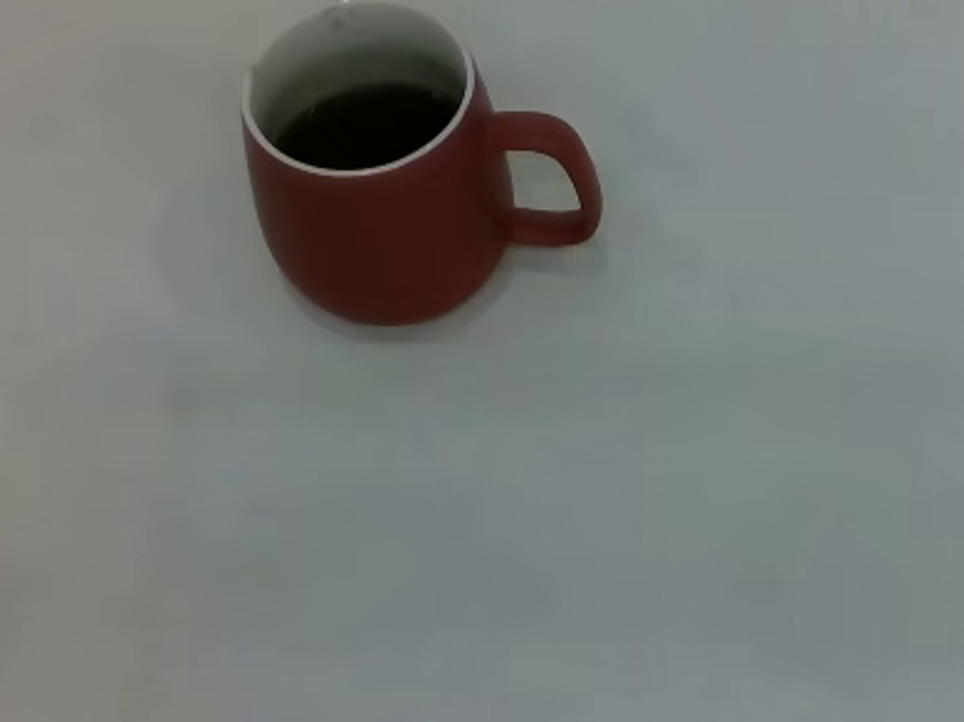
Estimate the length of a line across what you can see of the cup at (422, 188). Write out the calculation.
Actual size ~ 11.5 cm
Edge pixels: (329, 8), (476, 291)
Size in pixels = sqrt((476 - 329)**2 + (291 - 8)**2) = 319 px
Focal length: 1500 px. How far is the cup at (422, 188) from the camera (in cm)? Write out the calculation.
Distance = focal length * actual size / size in pixels = 1500 * 11.5 / 319 = 54.1 cm
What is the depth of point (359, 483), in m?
0.544
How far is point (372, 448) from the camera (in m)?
0.552
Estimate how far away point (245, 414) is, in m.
0.560
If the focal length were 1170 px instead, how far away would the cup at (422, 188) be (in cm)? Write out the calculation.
Distance = focal length * actual size / size in pixels = 1170 * 11.5 / 319 = 42.2 cm
